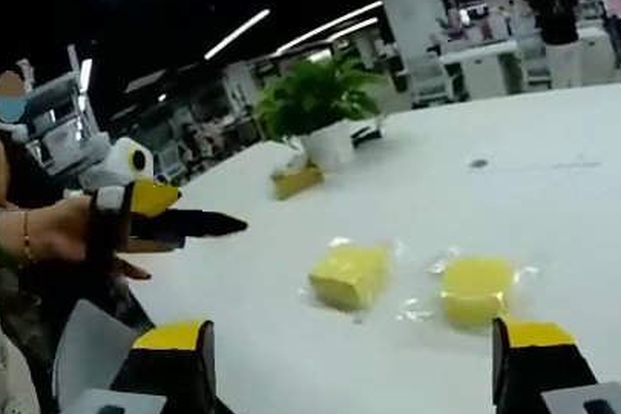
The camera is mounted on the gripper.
If a depth cutoff kept only the closer of the square yellow block at (474, 282) and the green plant at (321, 94), would the square yellow block at (474, 282) be kept? yes
In a depth visualization where nearer surfaces are drawn brighter, which would appear brighter, the green plant at (321, 94) or the square yellow block at (474, 282)? the square yellow block
Counting pixel columns from the left edge, does the green plant at (321, 94) sit in a lower-numbered column than the square yellow block at (474, 282)? yes
Which direction, left or right, in the image should the green plant at (321, 94) be carried to place it onto the square yellow block at (474, 282)? right
If a robot planned a grasp for the square yellow block at (474, 282) assuming it was the size of the green plant at (321, 94), would it overestimate or underestimate the object's width? overestimate
